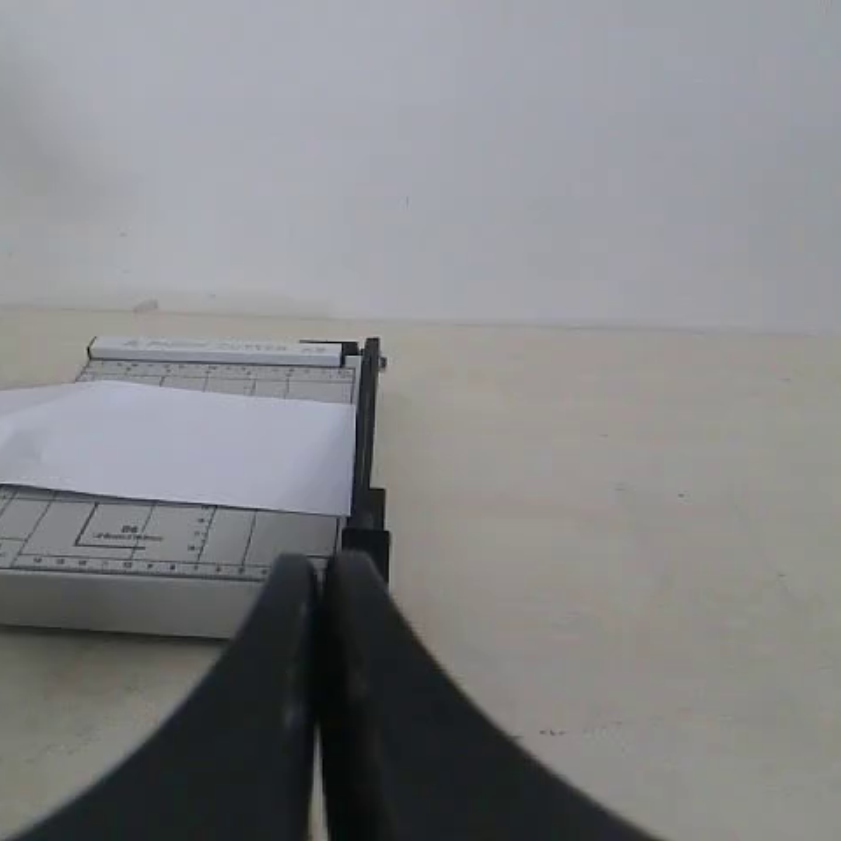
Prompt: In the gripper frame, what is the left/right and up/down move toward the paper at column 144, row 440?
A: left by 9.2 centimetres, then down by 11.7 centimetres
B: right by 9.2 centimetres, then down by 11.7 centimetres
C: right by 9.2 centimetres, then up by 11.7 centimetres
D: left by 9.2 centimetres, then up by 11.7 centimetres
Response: A

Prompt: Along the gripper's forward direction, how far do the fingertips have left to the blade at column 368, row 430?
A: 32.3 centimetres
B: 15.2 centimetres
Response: A

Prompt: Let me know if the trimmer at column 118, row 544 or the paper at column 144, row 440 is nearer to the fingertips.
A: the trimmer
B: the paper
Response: A

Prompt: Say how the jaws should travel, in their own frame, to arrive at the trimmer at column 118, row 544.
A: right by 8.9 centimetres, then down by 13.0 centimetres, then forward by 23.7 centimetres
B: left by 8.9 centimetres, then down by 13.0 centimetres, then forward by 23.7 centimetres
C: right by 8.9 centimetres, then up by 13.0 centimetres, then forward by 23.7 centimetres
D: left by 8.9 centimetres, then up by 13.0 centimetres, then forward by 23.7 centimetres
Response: B

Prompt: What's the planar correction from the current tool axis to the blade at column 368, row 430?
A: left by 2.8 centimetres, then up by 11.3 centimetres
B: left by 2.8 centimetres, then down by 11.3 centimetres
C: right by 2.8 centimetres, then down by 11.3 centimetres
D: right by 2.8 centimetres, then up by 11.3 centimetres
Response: C

